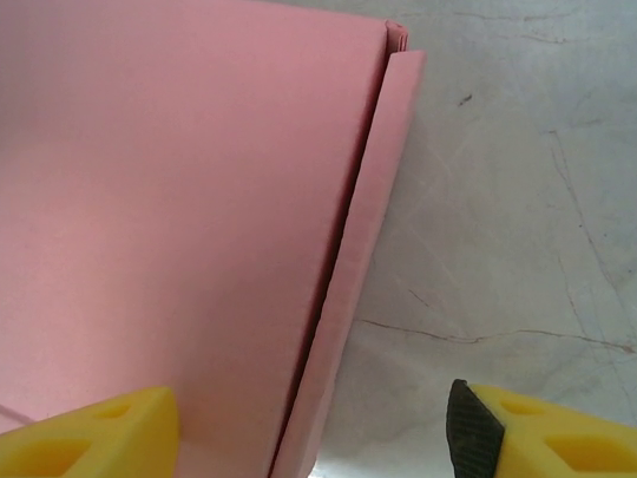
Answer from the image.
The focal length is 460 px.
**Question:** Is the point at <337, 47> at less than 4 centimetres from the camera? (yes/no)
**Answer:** no

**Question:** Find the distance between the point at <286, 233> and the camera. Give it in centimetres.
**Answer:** 9.0 centimetres

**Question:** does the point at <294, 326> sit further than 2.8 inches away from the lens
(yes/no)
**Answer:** yes

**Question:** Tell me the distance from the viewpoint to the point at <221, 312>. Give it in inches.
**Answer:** 3.6 inches

